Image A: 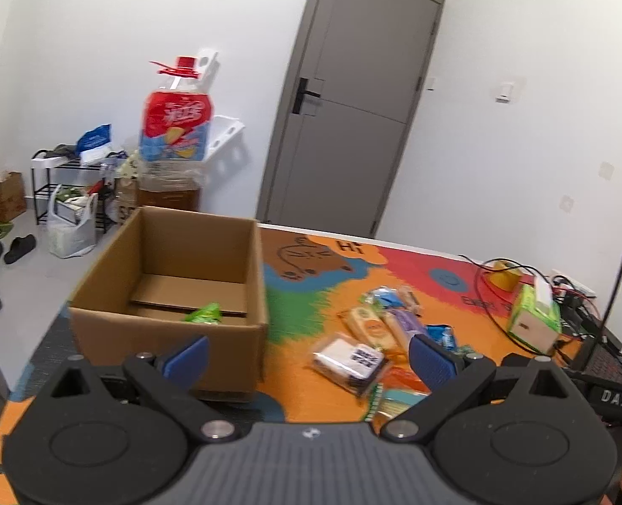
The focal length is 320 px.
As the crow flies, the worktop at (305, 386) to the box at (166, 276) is 23.5 cm.
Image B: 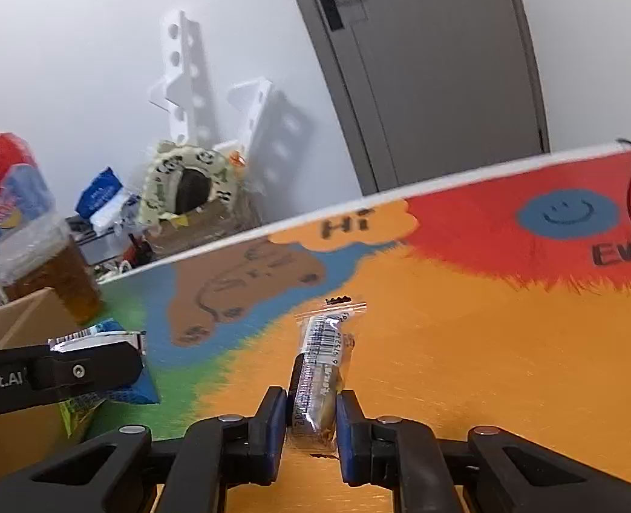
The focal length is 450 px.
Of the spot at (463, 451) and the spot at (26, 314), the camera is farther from the spot at (26, 314).
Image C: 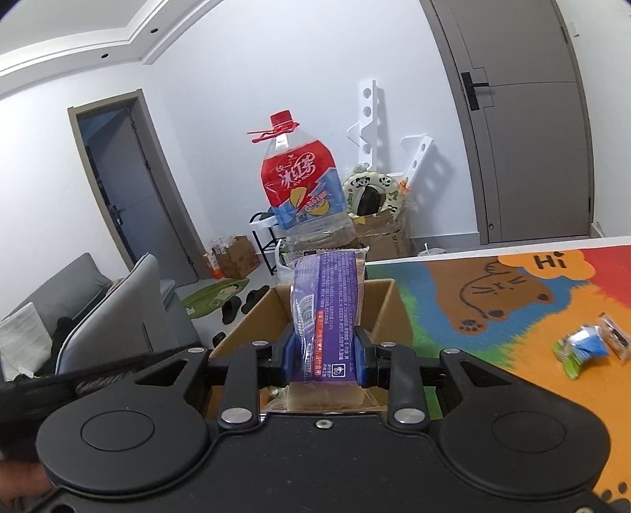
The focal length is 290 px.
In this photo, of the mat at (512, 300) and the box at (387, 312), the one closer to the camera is the box.
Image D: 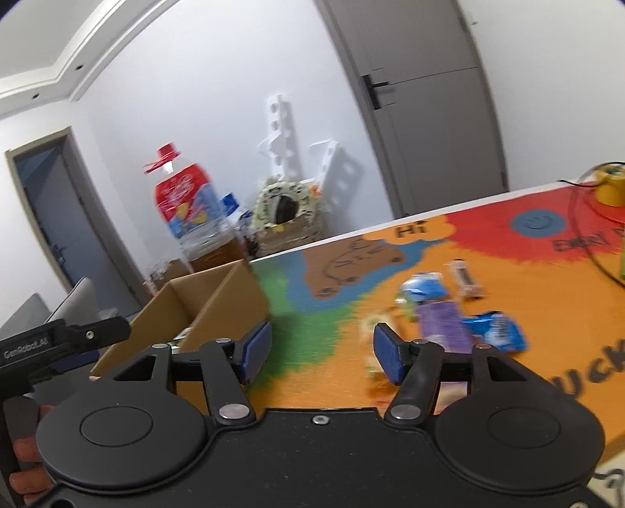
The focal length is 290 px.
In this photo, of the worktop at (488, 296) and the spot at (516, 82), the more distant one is the spot at (516, 82).
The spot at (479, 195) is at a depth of 178.5 cm.
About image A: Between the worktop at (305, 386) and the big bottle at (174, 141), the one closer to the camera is the worktop.
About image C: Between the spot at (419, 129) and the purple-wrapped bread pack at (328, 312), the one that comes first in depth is the purple-wrapped bread pack at (328, 312).
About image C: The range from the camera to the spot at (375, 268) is 52.3 cm.
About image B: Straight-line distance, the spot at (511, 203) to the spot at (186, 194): 147.7 cm.
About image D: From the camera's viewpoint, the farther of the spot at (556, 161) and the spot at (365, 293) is the spot at (556, 161).
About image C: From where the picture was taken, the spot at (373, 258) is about 180.0 cm away.
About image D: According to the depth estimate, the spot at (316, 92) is 164.8 cm from the camera.
